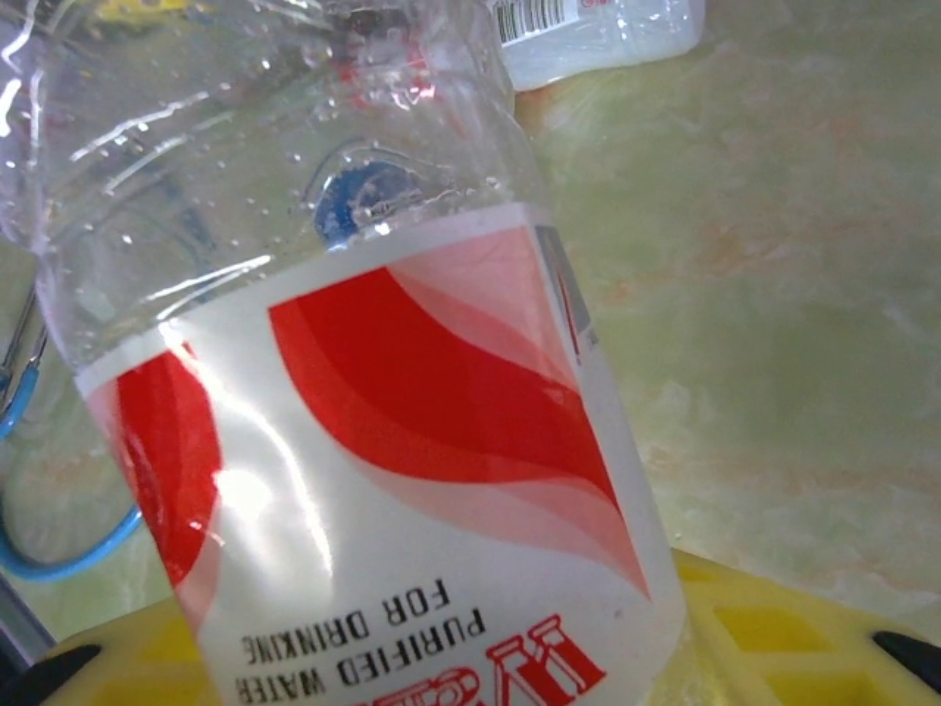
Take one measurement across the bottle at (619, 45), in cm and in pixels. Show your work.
Real span ~ 8.8 cm
Edge pixels: (503, 45), (696, 45)
Apparent span = 696 - 503 = 193 px
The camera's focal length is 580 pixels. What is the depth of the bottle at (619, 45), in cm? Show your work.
Distance from the camera = focal length * real span / apparent span = 580 * 8.8 / 193 = 26.4 cm
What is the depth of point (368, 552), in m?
0.051
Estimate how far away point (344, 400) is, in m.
0.053
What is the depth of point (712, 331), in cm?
24.4
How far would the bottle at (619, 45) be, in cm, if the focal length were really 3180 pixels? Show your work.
Distance from the camera = focal length * real span / apparent span = 3180 * 8.8 / 193 = 145.0 cm
